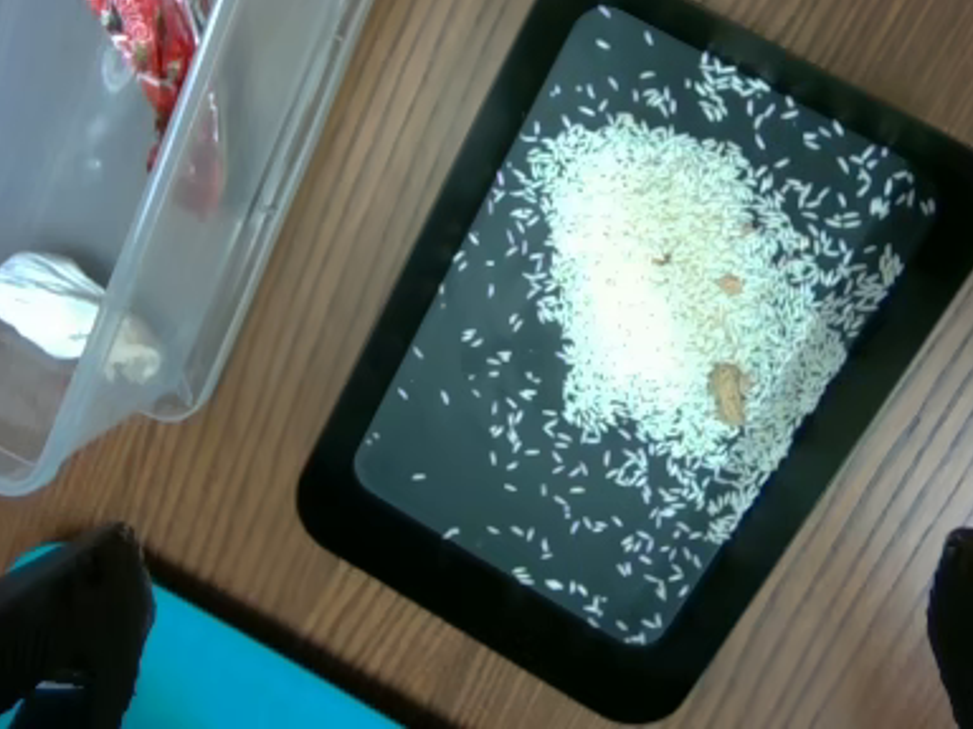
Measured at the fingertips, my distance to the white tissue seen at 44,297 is 360 millimeters.
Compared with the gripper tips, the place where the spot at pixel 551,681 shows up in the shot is lower.
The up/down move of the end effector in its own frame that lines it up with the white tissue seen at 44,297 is 96 millimeters down.
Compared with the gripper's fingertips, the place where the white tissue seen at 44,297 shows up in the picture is higher.
